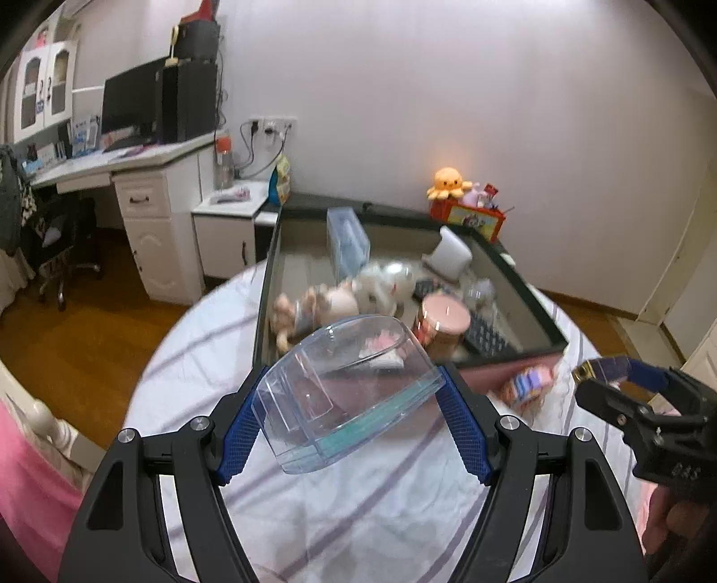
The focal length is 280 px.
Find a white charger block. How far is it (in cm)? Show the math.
Location: (451, 256)
Edges: (436, 272), (460, 238)
Size in pixels = √((460 − 436)² + (272 − 238)²) = 42 px
Physical size ≈ 5.3 cm
Distance from the camera = focal length × physical size / size in pixels = 280 × 5.3 / 42 = 35.3 cm
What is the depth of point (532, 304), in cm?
25.9
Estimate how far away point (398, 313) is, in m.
0.27
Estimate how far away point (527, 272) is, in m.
1.56
